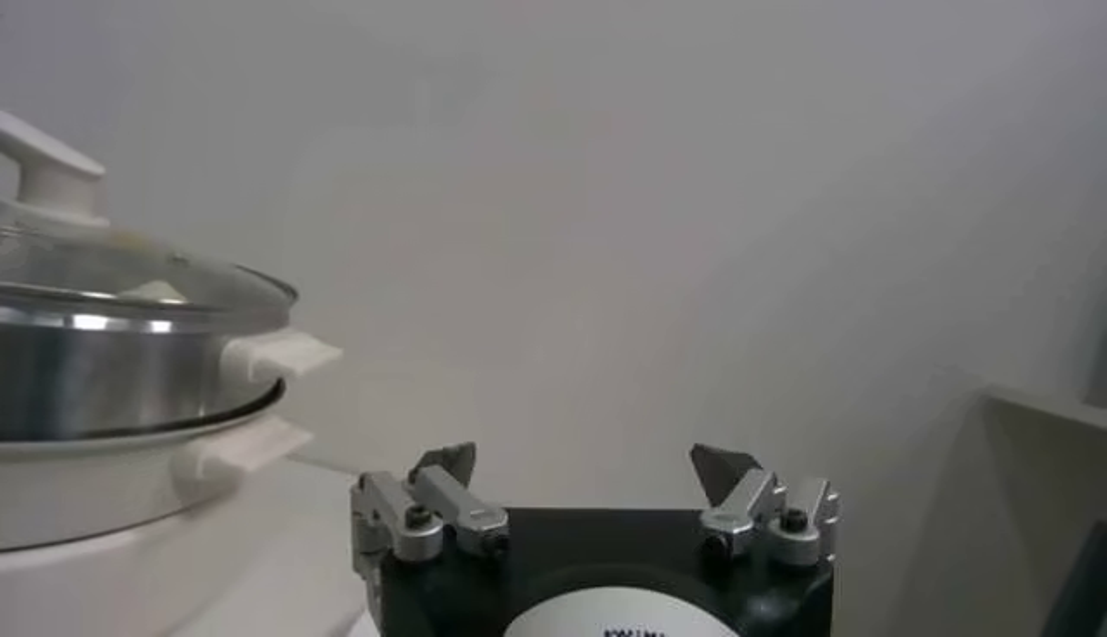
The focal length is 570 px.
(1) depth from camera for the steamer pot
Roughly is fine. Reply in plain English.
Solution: From the lens, the steamer pot is about 27 cm away.
